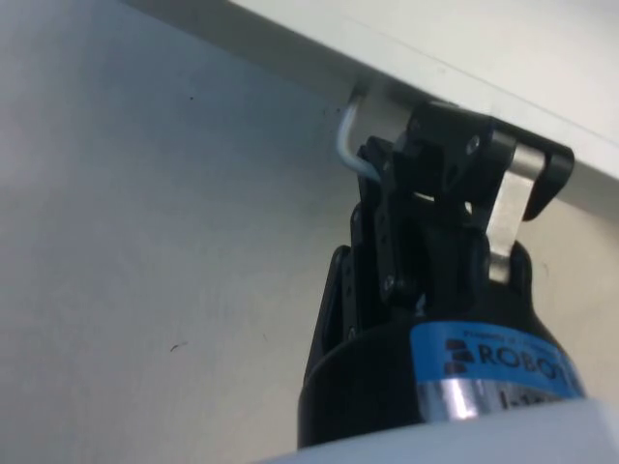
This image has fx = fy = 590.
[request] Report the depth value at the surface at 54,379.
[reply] Roughly 52.9 cm.
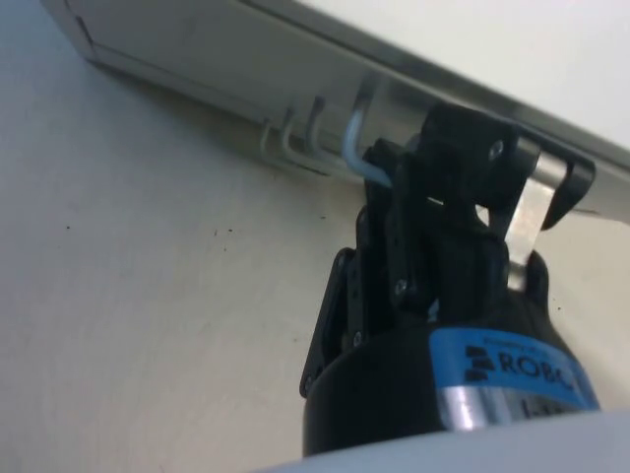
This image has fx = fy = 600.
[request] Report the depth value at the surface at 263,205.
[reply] Roughly 51.7 cm.
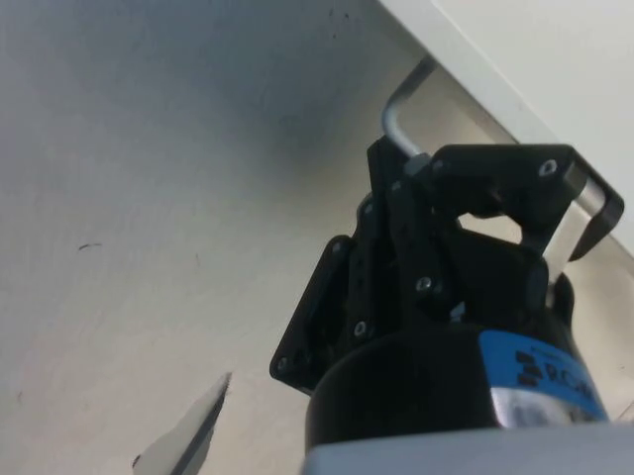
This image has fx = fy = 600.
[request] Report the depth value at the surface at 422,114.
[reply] Roughly 49.4 cm.
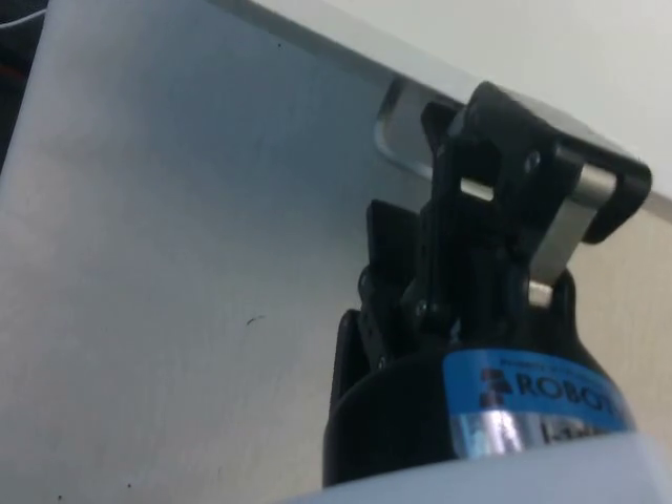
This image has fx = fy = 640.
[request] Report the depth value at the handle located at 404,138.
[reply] Roughly 51.3 cm.
